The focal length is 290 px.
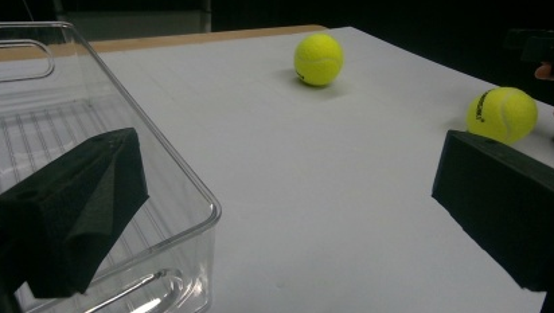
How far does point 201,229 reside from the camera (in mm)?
107

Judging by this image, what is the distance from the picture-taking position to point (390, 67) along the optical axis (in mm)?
531

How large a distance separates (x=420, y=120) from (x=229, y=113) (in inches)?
9.64

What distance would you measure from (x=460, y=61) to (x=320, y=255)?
2.298ft

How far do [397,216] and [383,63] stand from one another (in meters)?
0.395

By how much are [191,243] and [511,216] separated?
0.098 m

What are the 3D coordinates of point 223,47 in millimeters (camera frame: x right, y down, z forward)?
(-86, -177, 475)

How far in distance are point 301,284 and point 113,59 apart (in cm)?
36.6

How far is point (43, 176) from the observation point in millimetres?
57

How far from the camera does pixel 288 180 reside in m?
0.247

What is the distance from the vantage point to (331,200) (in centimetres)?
23.6

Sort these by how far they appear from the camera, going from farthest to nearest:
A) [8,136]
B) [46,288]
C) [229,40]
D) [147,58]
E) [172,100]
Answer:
1. [229,40]
2. [147,58]
3. [172,100]
4. [8,136]
5. [46,288]

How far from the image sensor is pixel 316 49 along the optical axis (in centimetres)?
36.8

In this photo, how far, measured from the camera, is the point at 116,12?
1430 millimetres

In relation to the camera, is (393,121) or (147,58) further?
(147,58)

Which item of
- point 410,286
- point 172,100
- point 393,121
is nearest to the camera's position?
point 410,286

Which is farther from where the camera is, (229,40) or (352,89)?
(229,40)

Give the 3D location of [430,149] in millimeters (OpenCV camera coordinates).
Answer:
(171, -8, 324)

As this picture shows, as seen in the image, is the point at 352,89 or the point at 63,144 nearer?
the point at 63,144

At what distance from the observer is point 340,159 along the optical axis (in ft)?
0.929

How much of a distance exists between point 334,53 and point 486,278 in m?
0.287

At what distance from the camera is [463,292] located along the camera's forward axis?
18.9 cm

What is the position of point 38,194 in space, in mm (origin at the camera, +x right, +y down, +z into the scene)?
(-42, 7, 51)
